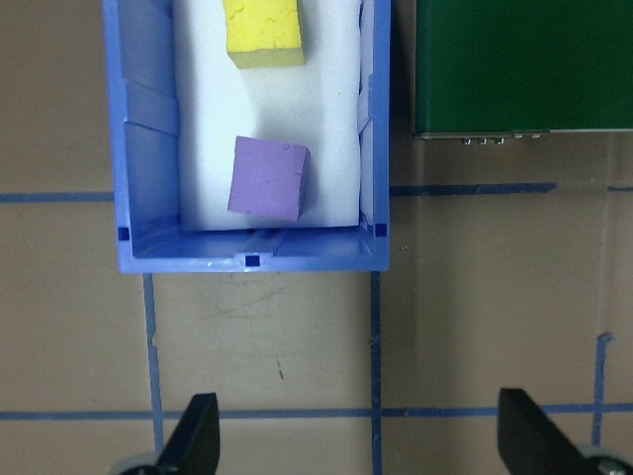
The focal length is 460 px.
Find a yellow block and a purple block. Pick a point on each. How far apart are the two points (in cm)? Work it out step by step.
Yellow block: at (263, 32), depth ≈ 36.4 cm
Purple block: at (269, 178), depth ≈ 37.9 cm
Difference in the image plane ≈ 11.5 cm
Depth difference = 37.9 − 36.4 = 1.5 cm
Straight-line distance = √(difference in the image plane² + depth difference²) = √(11.5² + 1.5²) = 11.6 cm
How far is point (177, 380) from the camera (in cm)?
50.6
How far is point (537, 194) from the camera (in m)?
0.465
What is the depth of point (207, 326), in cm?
49.6
